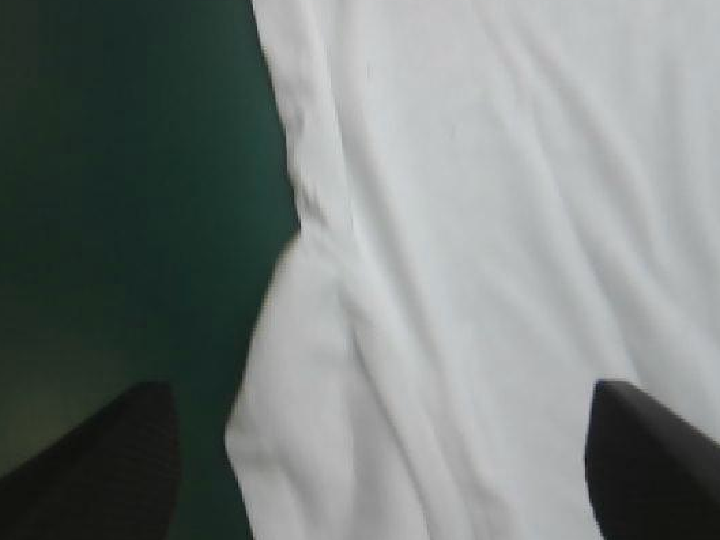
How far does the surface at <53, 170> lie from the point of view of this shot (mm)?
approximately 326 mm

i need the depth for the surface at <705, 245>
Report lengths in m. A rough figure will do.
approximately 0.34 m

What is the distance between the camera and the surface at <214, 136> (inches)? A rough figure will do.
approximately 13 in

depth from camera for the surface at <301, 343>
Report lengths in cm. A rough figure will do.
approximately 33 cm

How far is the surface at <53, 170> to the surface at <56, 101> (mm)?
approximately 34 mm

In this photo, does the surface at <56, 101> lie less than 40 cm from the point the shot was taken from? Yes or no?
yes

